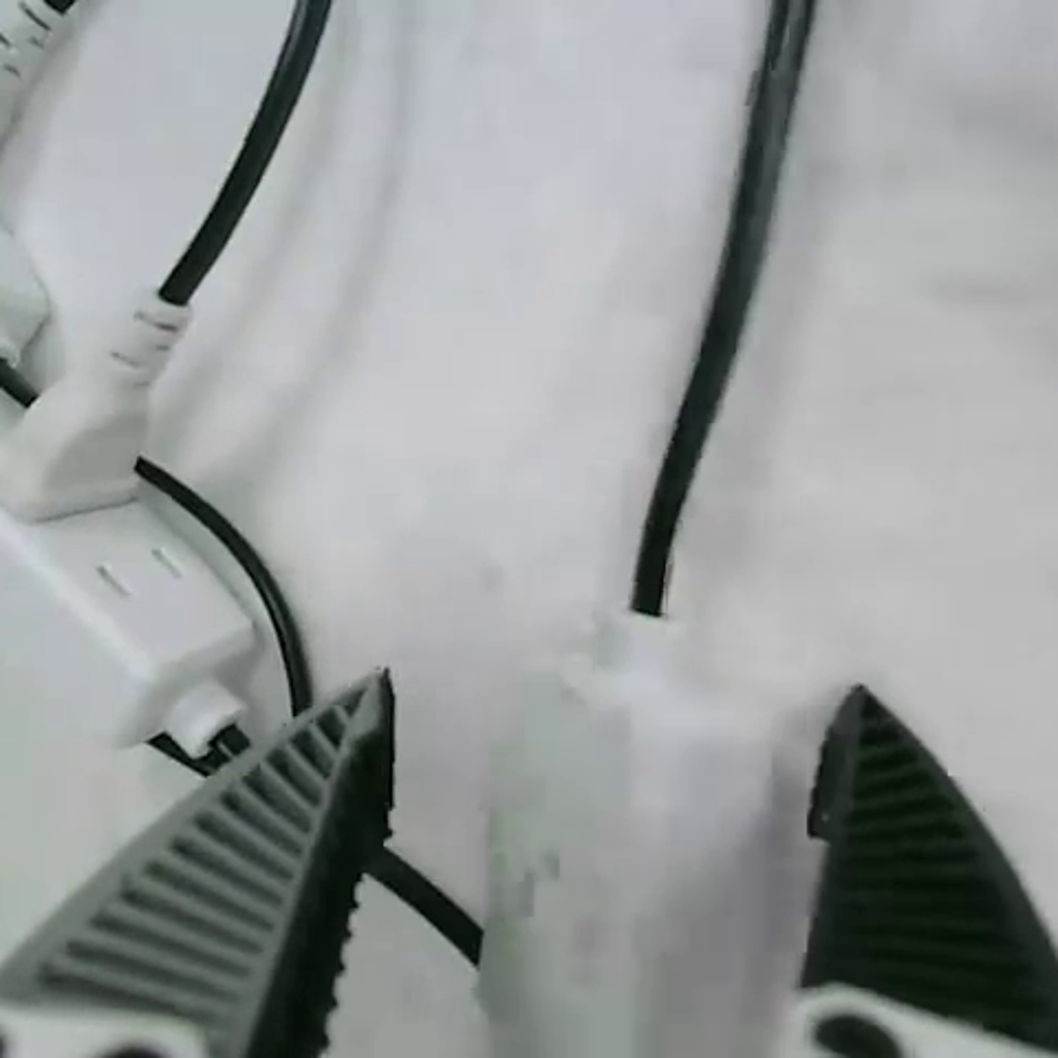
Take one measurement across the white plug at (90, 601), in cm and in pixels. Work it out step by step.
Real size ≈ 3.3 cm
Opposite edges: (27, 675), (159, 521)
Size in the image = √((159 − 27)² + (675 − 521)²) = 203 px
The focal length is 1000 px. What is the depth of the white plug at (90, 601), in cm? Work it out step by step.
Distance = focal length × real size ÷ size in the image = 1000 × 3.3 ÷ 203 = 16.3 cm
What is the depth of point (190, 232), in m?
0.176
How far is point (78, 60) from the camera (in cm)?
18.4
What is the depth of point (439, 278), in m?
0.147
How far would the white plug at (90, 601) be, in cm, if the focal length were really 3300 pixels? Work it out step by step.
Distance = focal length × real size ÷ size in the image = 3300 × 3.3 ÷ 203 = 53.6 cm
